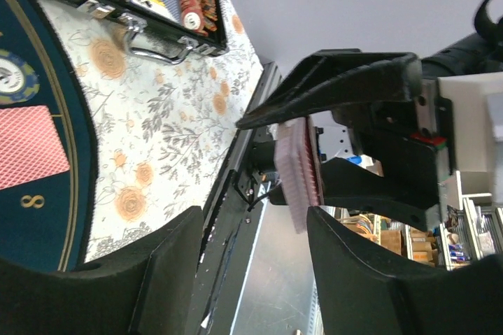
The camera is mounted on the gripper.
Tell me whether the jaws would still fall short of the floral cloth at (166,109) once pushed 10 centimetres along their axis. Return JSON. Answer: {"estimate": true}
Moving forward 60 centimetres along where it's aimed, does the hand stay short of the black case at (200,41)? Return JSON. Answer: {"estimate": false}
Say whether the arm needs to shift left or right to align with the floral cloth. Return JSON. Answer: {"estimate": "left"}
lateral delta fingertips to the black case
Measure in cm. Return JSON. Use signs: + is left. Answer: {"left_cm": 8.7}
